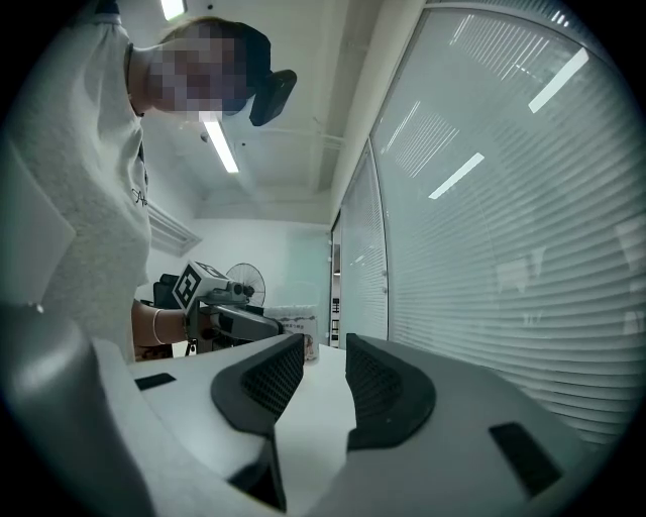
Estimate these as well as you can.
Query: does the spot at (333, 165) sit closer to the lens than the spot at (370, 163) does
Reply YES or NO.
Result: NO
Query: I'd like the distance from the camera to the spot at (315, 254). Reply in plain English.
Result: Roughly 2.83 metres from the viewpoint.
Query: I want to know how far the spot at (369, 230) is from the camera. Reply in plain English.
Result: Estimated at 1.11 metres.
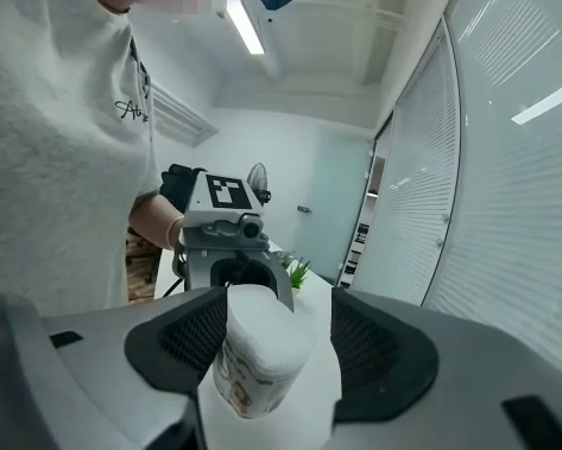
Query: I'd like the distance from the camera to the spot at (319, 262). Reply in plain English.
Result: Roughly 2.63 metres from the viewpoint.
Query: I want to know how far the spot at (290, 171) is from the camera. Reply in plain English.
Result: Estimated at 2.66 metres.
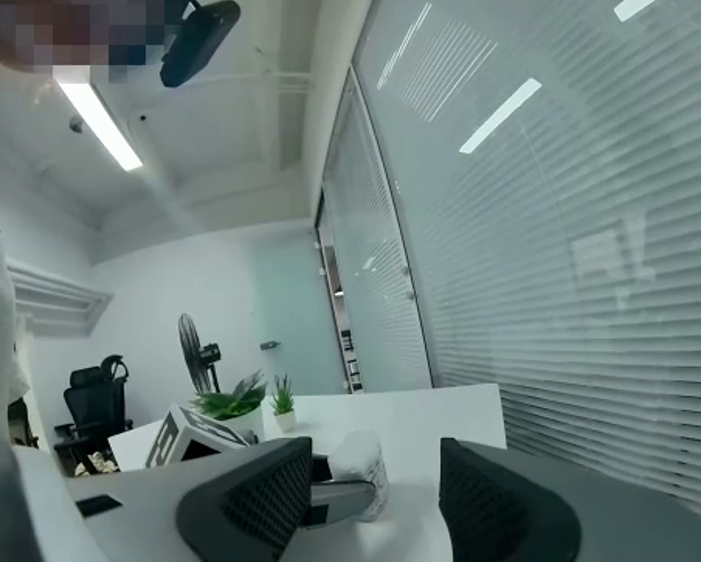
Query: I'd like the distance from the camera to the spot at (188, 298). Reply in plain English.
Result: Roughly 2.47 metres from the viewpoint.
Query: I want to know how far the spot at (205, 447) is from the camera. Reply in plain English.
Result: Estimated at 0.11 metres.
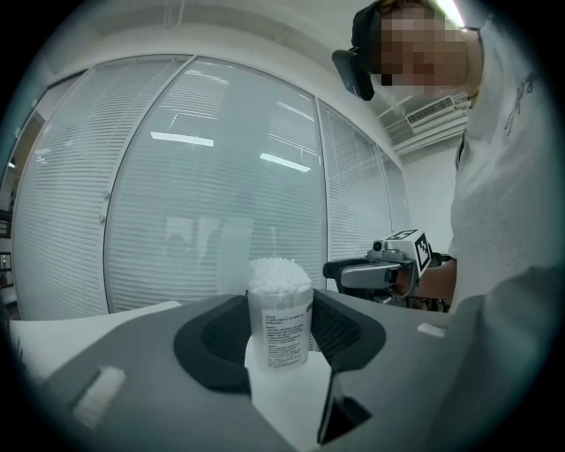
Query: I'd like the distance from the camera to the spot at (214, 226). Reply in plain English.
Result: Roughly 0.51 metres from the viewpoint.
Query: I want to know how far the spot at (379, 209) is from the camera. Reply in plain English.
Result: Estimated at 1.15 metres.
